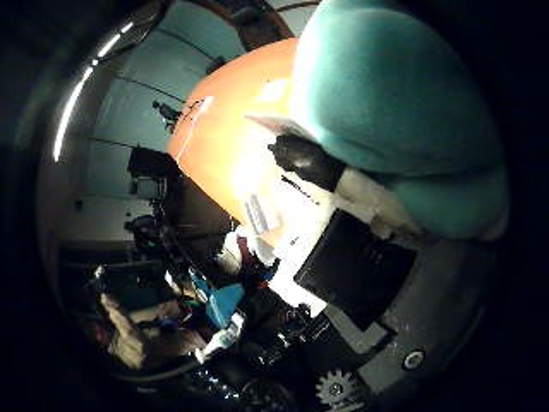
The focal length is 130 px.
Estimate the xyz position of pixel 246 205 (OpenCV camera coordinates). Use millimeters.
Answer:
(-75, 8, 362)

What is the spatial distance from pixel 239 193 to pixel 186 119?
163.3cm

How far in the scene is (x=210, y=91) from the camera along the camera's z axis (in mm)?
982

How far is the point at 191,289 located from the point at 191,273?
0.300 metres

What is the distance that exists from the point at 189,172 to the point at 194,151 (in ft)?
0.579

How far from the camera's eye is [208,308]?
522 millimetres

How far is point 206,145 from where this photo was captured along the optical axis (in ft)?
2.710

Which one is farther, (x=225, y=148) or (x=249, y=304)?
(x=225, y=148)

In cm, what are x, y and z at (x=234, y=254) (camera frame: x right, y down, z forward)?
(-36.5, 50.0, 114.6)

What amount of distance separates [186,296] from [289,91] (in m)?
1.369

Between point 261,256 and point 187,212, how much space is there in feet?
9.602

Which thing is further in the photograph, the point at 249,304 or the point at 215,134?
the point at 215,134

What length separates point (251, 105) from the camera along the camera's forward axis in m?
0.626

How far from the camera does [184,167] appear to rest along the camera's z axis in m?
1.019

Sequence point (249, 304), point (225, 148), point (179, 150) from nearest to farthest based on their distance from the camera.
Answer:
point (249, 304) → point (225, 148) → point (179, 150)

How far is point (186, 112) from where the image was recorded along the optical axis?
1292 millimetres

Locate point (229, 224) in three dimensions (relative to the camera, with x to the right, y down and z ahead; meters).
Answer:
(-0.641, 0.319, 1.829)

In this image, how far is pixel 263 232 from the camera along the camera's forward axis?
35.1 centimetres

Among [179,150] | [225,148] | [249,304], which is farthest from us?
[179,150]

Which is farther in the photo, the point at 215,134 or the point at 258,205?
the point at 215,134

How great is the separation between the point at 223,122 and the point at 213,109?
12.25 inches

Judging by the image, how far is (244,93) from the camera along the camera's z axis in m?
0.675

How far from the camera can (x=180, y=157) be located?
1.106m
